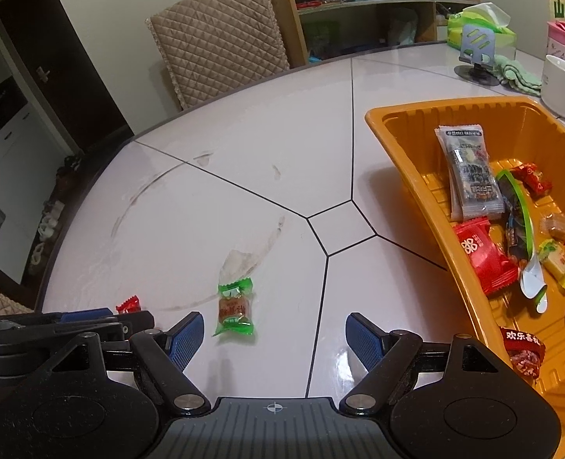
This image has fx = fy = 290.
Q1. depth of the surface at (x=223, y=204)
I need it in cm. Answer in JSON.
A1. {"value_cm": 29.5}

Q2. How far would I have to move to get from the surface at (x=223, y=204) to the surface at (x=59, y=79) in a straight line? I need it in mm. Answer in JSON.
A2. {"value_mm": 2943}

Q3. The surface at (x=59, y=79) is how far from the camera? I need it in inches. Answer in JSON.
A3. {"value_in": 74.2}

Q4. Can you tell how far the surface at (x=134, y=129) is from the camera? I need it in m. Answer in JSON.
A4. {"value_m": 1.220}

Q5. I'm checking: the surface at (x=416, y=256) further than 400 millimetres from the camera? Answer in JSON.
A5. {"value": false}

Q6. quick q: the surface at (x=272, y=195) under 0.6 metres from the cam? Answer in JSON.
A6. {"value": true}

